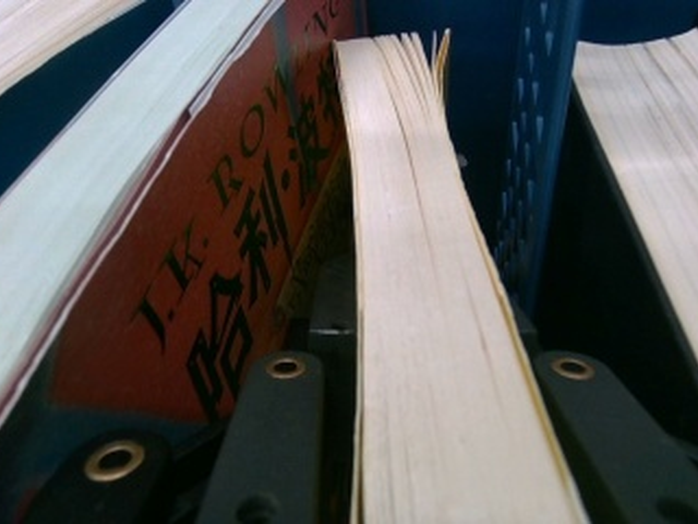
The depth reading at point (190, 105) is 7.3 cm.
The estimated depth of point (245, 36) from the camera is 8.9 cm.
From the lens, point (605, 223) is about 9.8 cm away.
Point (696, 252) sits 8.3 cm from the camera.
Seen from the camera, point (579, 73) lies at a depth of 12.7 cm.
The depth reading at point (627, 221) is 8.9 cm.
